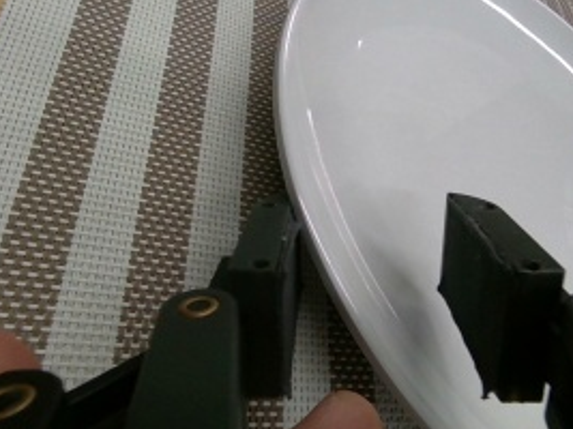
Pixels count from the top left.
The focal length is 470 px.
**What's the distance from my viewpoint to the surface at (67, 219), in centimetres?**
It's roughly 9.9 centimetres from the lens.

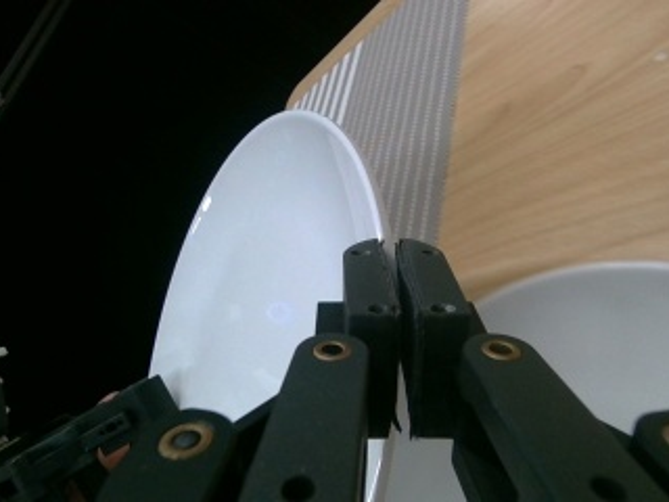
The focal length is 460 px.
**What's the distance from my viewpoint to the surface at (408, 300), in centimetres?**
It's roughly 8.2 centimetres from the lens.

